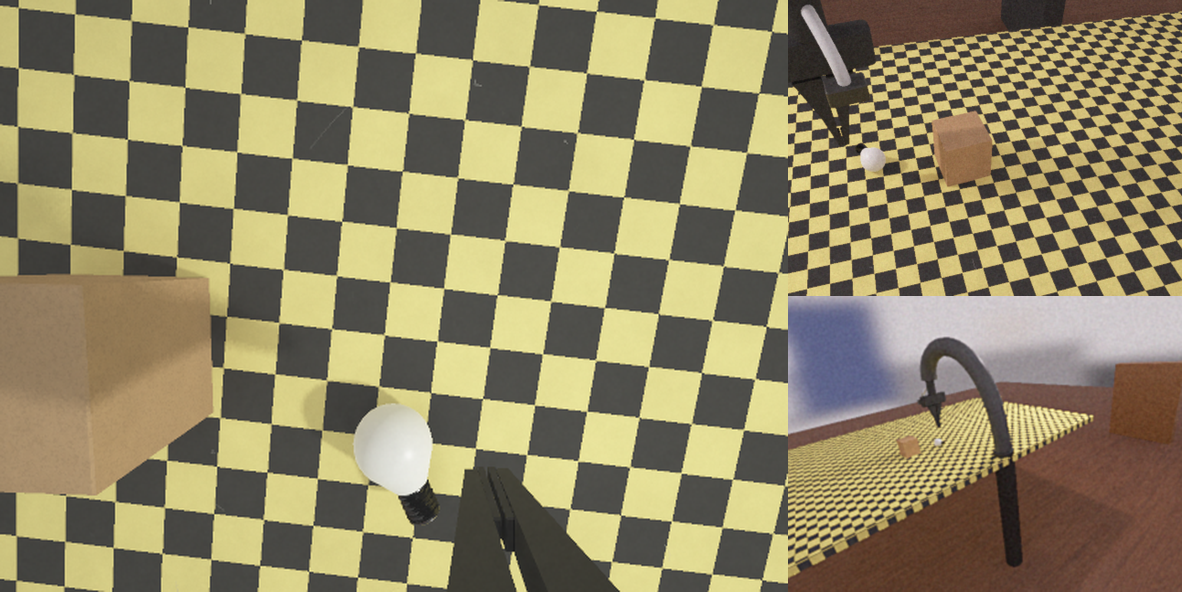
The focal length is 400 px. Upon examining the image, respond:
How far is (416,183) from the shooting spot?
0.197 meters

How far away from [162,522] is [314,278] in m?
0.158

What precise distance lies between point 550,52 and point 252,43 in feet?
0.461

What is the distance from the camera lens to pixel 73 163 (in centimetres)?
20.8

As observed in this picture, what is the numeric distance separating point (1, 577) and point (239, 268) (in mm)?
223

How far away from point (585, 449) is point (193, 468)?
0.208 meters

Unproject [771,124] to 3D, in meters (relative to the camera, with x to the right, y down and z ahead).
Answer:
(0.179, -0.081, 0.184)

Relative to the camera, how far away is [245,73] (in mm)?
199

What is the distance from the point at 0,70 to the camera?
0.680 feet

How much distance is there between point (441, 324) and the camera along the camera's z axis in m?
0.202

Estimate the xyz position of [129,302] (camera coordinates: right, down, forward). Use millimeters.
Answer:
(-96, 3, 152)

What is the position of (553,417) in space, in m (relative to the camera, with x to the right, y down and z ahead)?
(0.084, 0.064, 0.201)

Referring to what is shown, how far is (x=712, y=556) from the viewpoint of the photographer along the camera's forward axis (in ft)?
0.658

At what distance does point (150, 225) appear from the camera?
208 millimetres

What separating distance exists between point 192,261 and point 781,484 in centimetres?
32.5

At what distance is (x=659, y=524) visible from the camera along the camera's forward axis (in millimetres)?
201

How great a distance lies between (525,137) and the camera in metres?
0.192
